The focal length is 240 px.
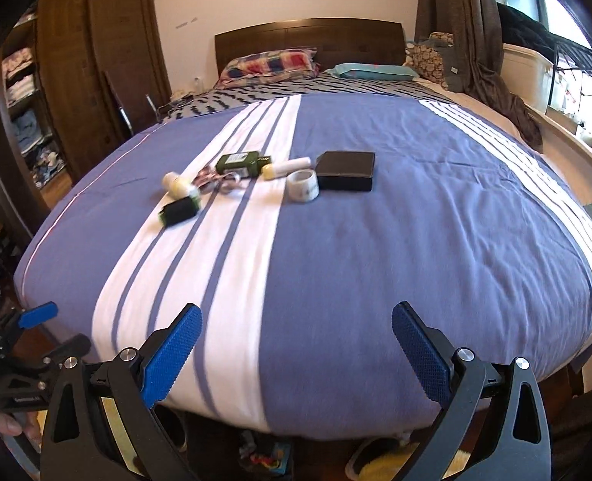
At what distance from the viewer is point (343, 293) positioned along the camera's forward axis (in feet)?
0.562

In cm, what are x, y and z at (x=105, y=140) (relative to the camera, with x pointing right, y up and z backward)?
(-129.1, 67.8, -109.9)

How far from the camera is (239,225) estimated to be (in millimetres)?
246

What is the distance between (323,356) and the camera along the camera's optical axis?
0.478 ft

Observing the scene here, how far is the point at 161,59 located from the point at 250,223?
2.296 meters

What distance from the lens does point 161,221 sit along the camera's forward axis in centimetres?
28.1

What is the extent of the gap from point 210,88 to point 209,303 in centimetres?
207.8

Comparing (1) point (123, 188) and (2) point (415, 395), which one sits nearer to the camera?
(2) point (415, 395)

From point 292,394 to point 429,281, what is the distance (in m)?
0.135

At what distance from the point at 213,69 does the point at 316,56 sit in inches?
33.46

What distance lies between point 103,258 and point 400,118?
2.237 feet

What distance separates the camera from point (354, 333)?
5.96 inches

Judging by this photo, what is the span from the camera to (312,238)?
21.4 centimetres

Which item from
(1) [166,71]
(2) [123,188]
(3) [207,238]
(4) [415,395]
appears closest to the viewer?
(4) [415,395]

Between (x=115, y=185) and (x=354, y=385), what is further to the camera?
(x=115, y=185)

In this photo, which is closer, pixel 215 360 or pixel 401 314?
pixel 401 314

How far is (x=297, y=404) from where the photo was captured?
0.457ft

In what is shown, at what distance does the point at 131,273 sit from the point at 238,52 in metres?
1.914

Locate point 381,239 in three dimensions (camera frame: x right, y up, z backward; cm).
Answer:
(7.6, 0.1, -20.1)

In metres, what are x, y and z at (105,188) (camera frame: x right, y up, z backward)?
(-0.453, 0.123, -0.418)

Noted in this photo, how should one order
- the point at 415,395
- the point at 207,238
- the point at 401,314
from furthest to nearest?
the point at 207,238 → the point at 415,395 → the point at 401,314

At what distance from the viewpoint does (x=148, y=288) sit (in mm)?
195

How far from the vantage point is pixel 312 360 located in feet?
0.476
